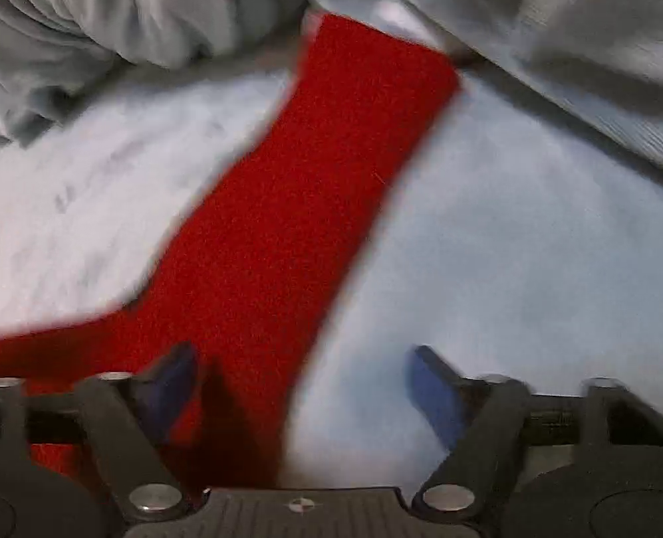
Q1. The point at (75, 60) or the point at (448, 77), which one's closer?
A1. point at (448, 77)

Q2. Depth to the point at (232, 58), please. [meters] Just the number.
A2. 0.307

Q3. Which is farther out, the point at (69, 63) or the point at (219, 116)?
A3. point at (69, 63)

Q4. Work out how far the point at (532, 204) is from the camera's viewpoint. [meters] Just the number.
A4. 0.156

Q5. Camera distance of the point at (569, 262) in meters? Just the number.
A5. 0.141

